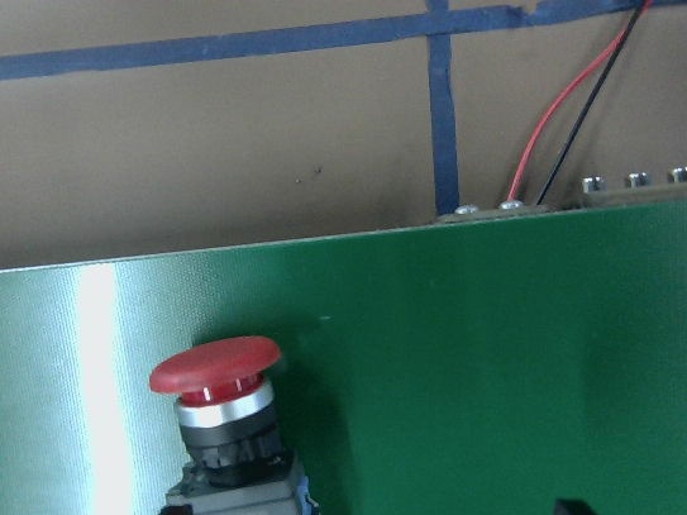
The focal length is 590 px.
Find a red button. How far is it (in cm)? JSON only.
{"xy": [215, 372], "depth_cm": 16.9}
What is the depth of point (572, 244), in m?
0.185
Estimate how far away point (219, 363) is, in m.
0.170
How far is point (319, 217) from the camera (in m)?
0.258
